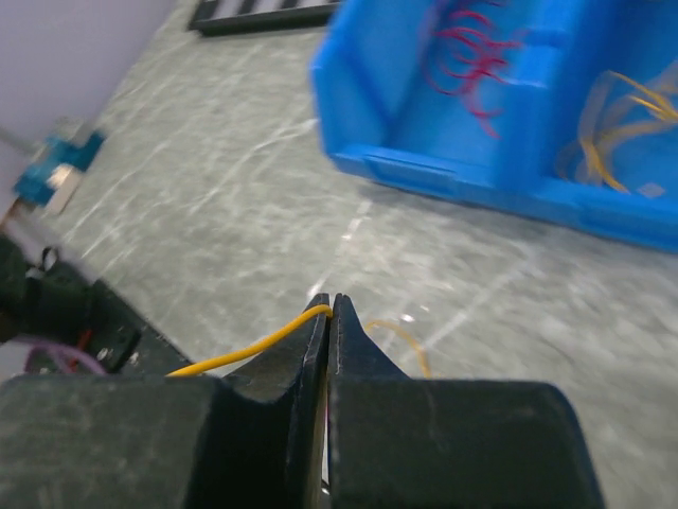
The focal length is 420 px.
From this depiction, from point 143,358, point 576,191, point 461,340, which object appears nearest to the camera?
point 576,191

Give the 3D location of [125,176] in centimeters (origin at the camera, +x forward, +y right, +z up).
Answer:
(54.5, -29.2, 10.0)

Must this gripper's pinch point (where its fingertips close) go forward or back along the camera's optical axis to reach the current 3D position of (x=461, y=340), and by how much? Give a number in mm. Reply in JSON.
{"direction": "forward", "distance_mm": 148}

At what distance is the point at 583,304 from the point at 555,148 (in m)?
0.105

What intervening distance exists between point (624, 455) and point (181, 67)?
64.5cm

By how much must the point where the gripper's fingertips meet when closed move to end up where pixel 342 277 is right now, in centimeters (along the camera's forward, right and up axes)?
(20.7, 0.2, -0.3)

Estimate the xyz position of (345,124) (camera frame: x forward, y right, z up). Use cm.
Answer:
(33.4, -0.1, 10.3)

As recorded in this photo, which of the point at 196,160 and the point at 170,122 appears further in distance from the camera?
the point at 170,122

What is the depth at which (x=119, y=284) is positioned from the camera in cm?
47.4

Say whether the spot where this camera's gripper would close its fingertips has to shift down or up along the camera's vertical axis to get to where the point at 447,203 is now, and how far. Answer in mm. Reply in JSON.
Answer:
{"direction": "up", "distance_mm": 59}

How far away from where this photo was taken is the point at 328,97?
0.308m

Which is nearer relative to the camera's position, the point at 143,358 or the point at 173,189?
the point at 143,358

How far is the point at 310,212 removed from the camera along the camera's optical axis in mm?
395

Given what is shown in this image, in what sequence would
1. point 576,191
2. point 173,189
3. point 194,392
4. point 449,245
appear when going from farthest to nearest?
point 173,189, point 449,245, point 576,191, point 194,392

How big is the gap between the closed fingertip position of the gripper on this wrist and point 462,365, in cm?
17.6

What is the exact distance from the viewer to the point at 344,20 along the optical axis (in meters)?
0.301

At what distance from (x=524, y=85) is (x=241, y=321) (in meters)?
0.295

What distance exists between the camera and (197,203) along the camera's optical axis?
467 mm

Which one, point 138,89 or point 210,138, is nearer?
point 210,138

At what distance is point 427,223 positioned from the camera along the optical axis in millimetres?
341

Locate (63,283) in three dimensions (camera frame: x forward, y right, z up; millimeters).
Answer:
(445, -306, -34)

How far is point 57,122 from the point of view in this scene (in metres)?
0.595

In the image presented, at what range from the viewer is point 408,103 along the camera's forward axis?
38.9 centimetres

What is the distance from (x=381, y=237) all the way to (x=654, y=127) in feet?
0.687

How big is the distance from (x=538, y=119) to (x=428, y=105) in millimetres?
166

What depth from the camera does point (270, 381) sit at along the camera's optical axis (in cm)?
7.5

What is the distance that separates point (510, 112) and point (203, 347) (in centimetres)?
32.3
